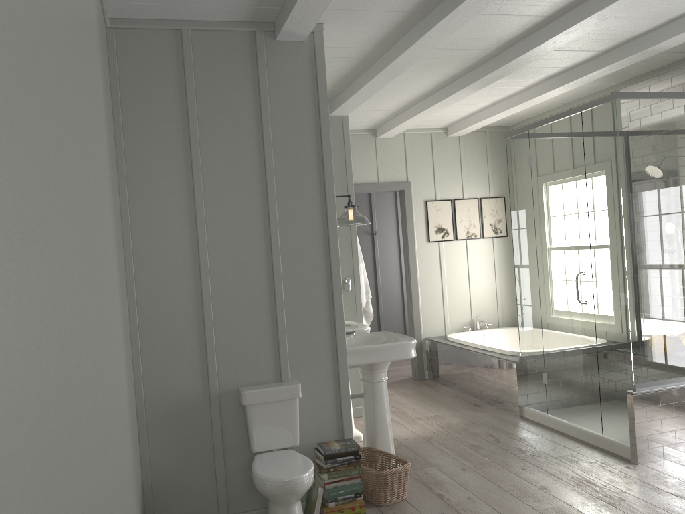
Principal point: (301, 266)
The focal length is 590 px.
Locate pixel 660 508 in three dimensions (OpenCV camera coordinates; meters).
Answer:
(1.91, 1.28, 3.14)

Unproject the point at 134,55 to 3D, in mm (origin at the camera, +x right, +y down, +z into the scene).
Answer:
(-878, -1108, 3114)

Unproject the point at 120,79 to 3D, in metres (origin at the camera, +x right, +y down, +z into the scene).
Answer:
(-0.95, -0.98, 3.10)

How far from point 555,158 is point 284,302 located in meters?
2.42

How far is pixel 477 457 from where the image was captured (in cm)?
408

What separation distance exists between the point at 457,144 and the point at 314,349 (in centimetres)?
414

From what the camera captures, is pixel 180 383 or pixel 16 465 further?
pixel 180 383

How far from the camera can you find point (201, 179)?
3.19 metres

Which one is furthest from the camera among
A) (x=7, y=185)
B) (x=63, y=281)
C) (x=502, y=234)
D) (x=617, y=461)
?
(x=502, y=234)

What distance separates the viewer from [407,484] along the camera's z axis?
3705 millimetres

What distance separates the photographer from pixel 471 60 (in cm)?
424

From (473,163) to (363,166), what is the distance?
4.34ft

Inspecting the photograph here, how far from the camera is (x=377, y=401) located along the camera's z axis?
382cm

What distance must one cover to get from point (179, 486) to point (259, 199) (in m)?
1.61

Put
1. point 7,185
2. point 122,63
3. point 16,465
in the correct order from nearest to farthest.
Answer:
point 16,465, point 7,185, point 122,63

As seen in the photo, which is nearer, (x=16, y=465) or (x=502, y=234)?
(x=16, y=465)

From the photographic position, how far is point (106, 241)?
192 centimetres

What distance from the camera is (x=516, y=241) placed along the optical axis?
4877 mm

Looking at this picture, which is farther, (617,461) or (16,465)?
(617,461)

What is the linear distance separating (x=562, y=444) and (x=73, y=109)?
409 cm

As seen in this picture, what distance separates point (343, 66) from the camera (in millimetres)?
4161

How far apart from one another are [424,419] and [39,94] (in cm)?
473

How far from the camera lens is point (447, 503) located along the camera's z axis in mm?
3385
